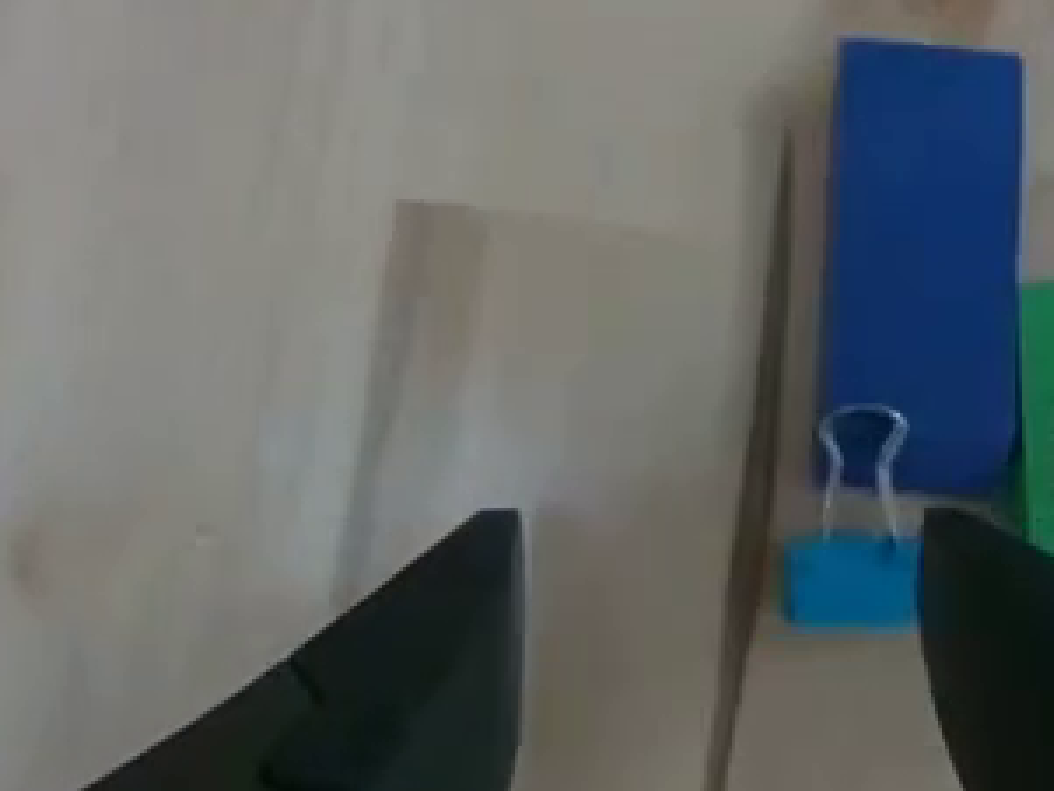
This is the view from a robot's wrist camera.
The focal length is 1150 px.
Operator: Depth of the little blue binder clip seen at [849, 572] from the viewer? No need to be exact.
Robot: I'd say 12 cm.
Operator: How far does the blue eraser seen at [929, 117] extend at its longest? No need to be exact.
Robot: Estimated 5 cm.
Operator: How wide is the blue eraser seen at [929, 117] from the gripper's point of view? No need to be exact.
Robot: roughly 2 cm
